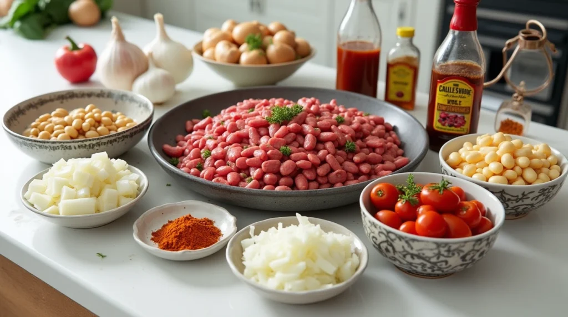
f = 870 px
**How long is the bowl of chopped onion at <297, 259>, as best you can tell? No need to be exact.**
I'd guess 6in.

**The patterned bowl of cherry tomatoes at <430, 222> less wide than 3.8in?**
nope

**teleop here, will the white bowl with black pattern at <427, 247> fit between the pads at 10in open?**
yep

